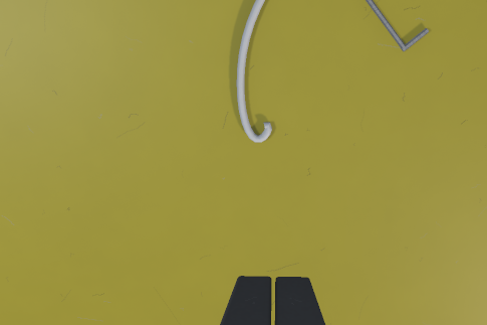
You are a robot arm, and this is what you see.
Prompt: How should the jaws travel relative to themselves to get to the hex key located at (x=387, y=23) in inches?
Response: right 3.1, then up 1.4, then forward 10.8

